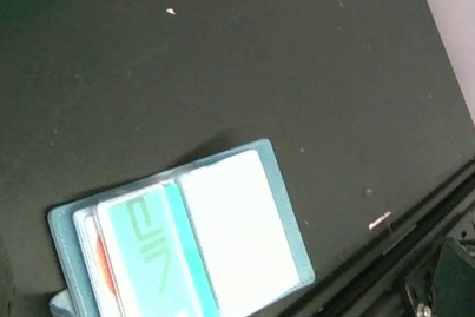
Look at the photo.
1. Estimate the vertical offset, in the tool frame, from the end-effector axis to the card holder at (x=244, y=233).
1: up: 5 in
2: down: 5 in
2
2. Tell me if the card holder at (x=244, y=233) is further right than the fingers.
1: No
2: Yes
2
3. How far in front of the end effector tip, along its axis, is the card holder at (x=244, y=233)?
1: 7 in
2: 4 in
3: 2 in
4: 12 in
1
